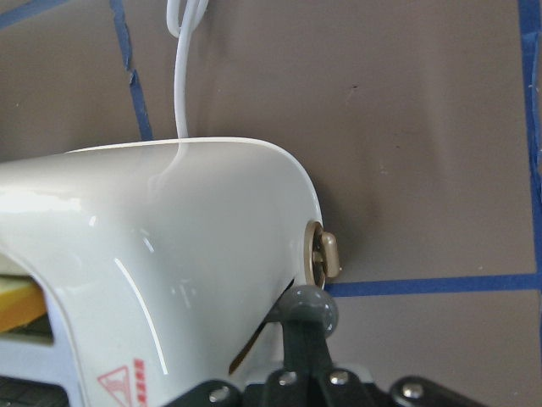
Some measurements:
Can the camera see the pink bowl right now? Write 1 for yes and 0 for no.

0

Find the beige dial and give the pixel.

[327, 257]

